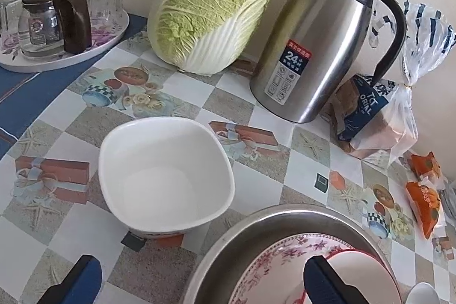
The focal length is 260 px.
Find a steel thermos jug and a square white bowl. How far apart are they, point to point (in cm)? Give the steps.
Steel thermos jug: pixel (321, 36), depth ~ 26.4 cm
Square white bowl: pixel (166, 176), depth ~ 27.4 cm
Offset across the image ~ 25.7 cm
Depth offset = 27.4 - 26.4 = 1.0 cm
Distance = sqrt(offset across the image**2 + depth offset**2) = sqrt(25.7**2 + 1.0**2) = 25.7 cm
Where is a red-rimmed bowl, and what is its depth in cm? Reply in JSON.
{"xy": [369, 272], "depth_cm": 17.0}
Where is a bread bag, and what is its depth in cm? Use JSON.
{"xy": [377, 118], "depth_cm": 29.5}
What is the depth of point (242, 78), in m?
0.406
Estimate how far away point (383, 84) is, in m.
0.299
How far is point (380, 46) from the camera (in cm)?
27.1
